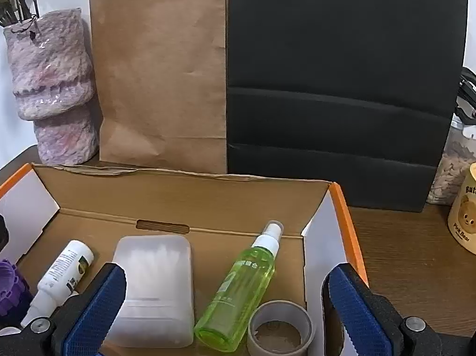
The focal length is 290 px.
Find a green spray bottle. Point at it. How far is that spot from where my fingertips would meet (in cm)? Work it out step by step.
Where the fingertips would meet: pixel (230, 264), depth ~ 12.9 cm
Green spray bottle: pixel (223, 325), depth ~ 17.0 cm
Forward = object depth - fingertip depth = 17.0 - 12.9 = 4.1 cm
Right of the fingertips ~ -0.4 cm
Down from the fingertips ~ 5.4 cm
Distance = sqrt(forward**2 + right**2 + down**2) = sqrt(4.1**2 + (-0.4)**2 + 5.4**2) = 6.8 cm
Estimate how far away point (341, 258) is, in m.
0.179
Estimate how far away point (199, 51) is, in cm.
30.9
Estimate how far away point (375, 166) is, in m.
0.291
